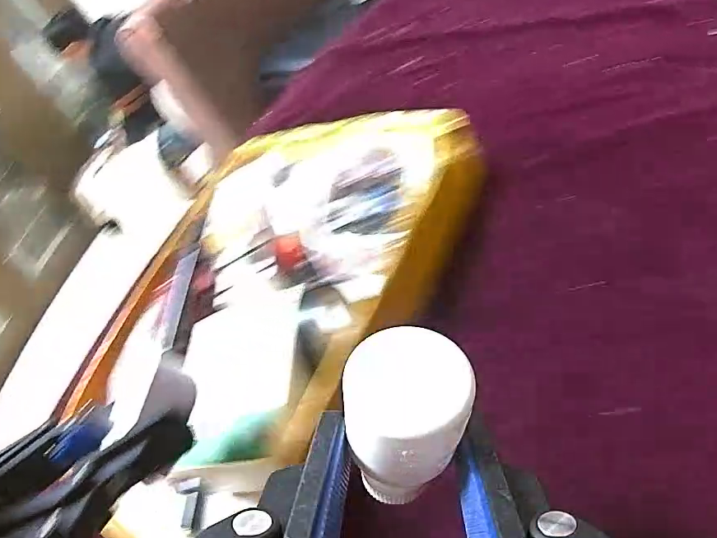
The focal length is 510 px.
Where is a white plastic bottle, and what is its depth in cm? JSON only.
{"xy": [409, 403], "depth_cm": 9.4}
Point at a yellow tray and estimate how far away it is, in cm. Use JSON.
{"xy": [446, 195], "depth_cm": 30.0}
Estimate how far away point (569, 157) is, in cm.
30.5
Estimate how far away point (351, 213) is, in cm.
31.1
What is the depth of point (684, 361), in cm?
20.0
